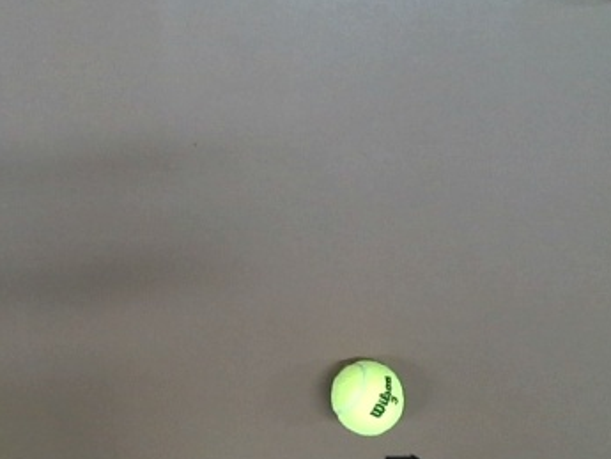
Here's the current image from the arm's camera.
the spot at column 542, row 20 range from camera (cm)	61.6
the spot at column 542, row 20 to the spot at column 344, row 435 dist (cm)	43.9
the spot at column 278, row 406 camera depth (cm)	70.2
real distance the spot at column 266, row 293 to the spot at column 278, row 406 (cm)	12.4
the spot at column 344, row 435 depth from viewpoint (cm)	71.7
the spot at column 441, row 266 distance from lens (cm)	67.3
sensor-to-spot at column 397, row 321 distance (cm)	68.5
